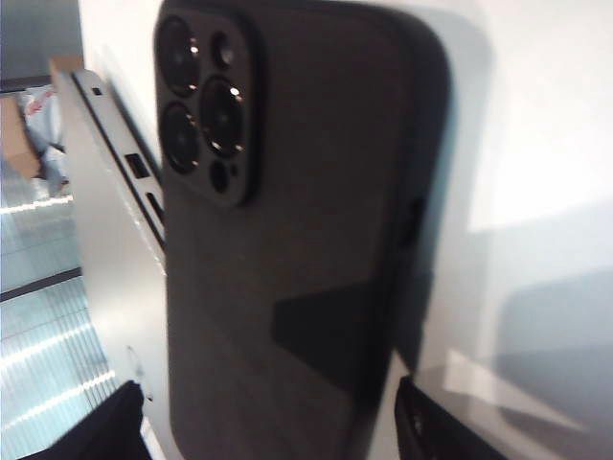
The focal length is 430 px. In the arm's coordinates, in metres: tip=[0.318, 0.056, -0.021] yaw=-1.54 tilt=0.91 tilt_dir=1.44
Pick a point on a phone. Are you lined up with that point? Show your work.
Phone: pixel (301, 109)
Where the gripper would land if lowered vertically: (298, 383)
Gap right in the image ≈ -0.001 m
Gap up in the image ≈ 0.061 m
Image right, in the arm's axes = (cos(yaw), sin(yaw)) = (cos(-1.54), sin(-1.54)) = (0.031, -1.000)
Image up, in the arm's axes = (-sin(yaw), cos(yaw)) = (1.000, 0.031)
Move = gap right · image right + gap up · image up = -0.001 · (0.031, -1.000) + 0.061 · (1.000, 0.031) = (0.061, 0.003) m
Goal = tip + move = (0.318, 0.056) + (0.061, 0.003) = (0.379, 0.059) m
Distance to move = √(0.061² + 0.003²) = 0.061 m
Lined up (within 0.02 m)? 0.061 ≥ 0.02, so no
